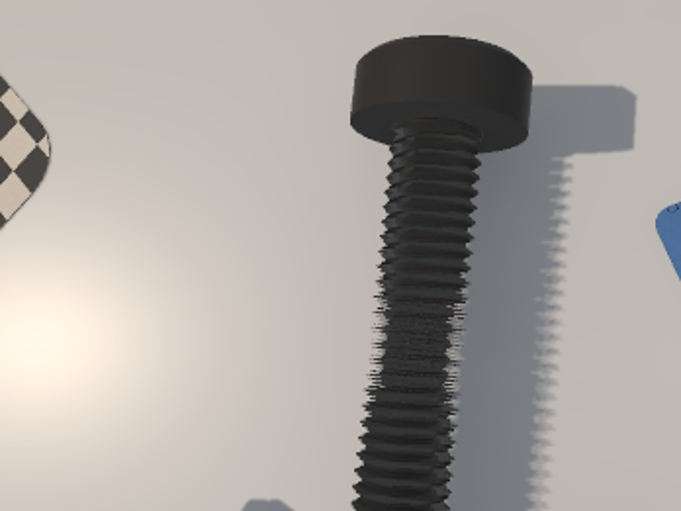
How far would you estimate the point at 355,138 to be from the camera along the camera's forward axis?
5.78 inches

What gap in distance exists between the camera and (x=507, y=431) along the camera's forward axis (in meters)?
0.13

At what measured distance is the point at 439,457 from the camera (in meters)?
0.12

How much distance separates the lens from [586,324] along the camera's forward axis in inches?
5.13

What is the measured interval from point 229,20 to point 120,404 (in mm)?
85

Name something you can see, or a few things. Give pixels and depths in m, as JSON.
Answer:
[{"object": "bolt", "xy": [425, 265], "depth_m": 0.118}]

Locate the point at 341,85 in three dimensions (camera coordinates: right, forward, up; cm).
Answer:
(0.0, 14.9, 3.5)

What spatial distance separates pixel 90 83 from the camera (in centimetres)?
16.6

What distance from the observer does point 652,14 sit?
0.13 m

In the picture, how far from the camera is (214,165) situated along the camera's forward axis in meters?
0.15

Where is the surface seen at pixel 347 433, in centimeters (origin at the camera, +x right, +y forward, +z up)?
(0.1, 13.9, -3.3)

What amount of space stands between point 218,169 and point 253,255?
0.067ft

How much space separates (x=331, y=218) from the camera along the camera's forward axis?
0.478ft
